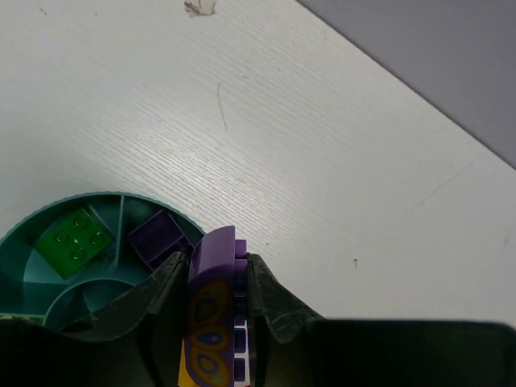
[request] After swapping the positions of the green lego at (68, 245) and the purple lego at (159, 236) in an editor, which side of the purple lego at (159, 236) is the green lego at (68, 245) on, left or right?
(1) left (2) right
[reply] (2)
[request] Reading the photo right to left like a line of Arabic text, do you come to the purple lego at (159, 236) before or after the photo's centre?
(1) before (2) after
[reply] (2)
